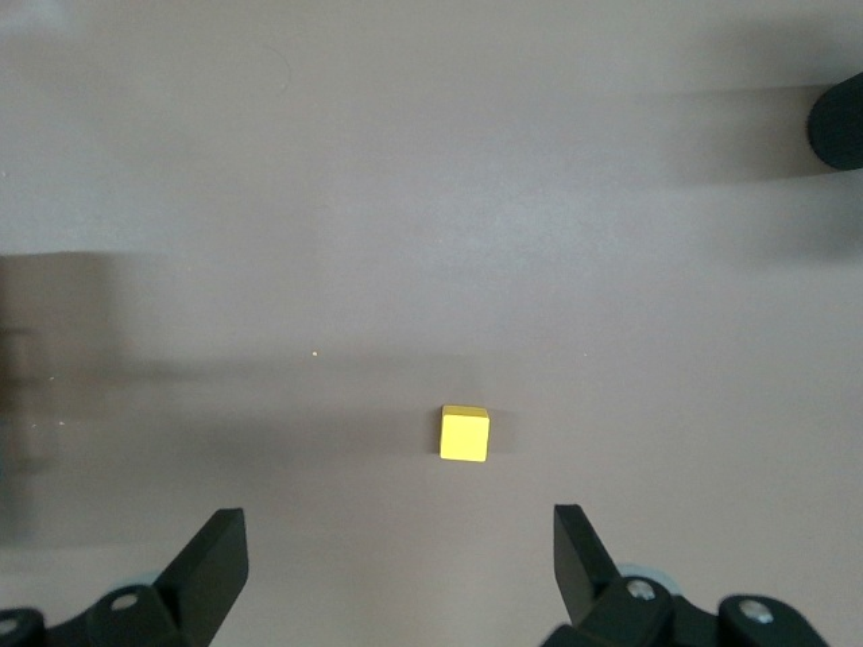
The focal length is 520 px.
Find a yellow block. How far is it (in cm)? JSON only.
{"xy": [465, 423], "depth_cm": 55.5}
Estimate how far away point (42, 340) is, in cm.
60.2
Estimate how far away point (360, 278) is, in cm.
58.9
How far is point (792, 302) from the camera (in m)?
0.58
